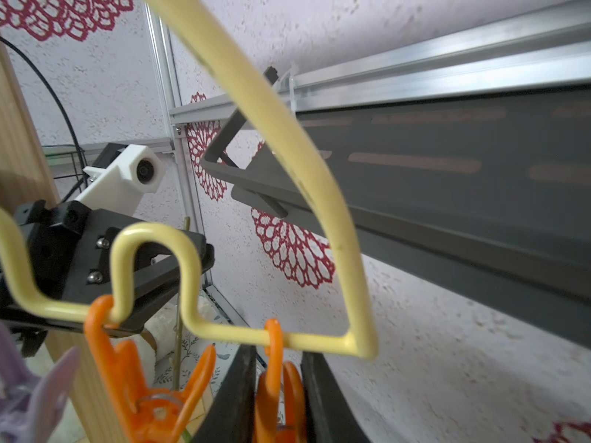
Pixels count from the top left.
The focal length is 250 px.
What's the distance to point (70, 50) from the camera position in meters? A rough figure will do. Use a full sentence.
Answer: The camera sees point (70, 50) at a depth of 0.44 meters.
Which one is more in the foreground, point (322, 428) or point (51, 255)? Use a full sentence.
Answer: Of point (322, 428) and point (51, 255), the shallower in depth is point (322, 428).
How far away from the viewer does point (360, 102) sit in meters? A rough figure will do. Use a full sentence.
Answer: In this image, the depth of point (360, 102) is roughly 0.19 meters.
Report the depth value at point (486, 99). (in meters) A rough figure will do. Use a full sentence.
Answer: Point (486, 99) is at a depth of 0.14 meters.
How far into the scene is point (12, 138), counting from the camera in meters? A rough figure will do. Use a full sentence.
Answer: Point (12, 138) has a depth from the camera of 0.18 meters.
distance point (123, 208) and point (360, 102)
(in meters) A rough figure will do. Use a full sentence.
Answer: A straight line from point (123, 208) to point (360, 102) would be 0.21 meters long.
